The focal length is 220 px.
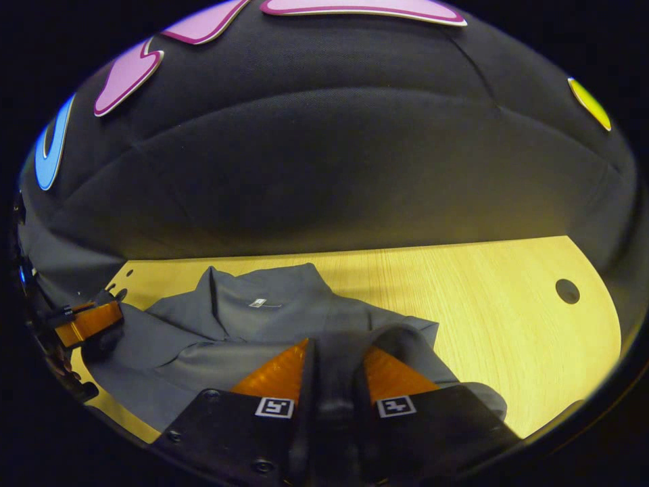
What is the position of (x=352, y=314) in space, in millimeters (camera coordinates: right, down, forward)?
(30, 85, 218)

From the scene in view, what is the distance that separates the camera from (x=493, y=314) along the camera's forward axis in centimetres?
17.9

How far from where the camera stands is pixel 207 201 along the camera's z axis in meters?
0.226

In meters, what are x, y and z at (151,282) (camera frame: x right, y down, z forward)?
(-0.368, 0.090, 0.343)

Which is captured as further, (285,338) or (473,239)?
(473,239)

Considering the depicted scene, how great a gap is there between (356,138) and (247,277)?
0.804 feet

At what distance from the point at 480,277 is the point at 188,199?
38.6 centimetres

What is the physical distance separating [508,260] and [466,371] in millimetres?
202

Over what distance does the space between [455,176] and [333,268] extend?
0.672 ft

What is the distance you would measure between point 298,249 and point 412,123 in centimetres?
23.8

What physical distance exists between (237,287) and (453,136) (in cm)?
32.2

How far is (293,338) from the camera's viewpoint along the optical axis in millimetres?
203

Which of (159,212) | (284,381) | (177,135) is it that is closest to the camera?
(284,381)

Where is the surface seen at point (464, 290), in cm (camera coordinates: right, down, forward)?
(17.1, 6.4, 22.1)

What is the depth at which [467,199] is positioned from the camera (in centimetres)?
20.5

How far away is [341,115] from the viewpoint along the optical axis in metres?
0.141

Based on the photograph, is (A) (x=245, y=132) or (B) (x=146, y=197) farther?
(B) (x=146, y=197)

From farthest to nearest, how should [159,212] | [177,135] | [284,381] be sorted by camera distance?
1. [159,212]
2. [177,135]
3. [284,381]

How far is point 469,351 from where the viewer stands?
0.155m

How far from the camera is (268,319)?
227 mm

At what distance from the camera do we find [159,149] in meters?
0.154

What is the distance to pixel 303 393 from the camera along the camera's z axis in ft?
0.230
